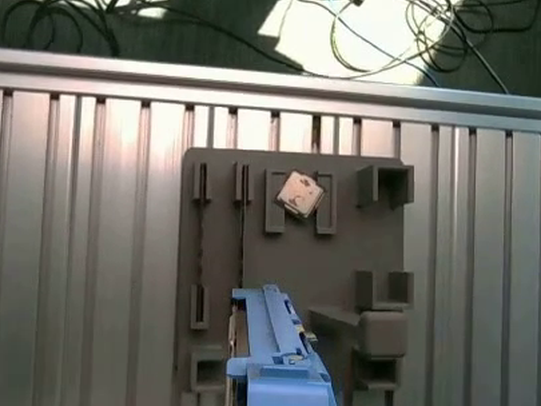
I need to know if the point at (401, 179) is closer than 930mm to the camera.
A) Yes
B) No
A
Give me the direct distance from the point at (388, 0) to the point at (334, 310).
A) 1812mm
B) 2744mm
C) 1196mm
C
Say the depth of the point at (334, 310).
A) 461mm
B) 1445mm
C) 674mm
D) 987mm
A
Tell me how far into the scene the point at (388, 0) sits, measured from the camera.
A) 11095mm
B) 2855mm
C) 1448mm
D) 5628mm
C
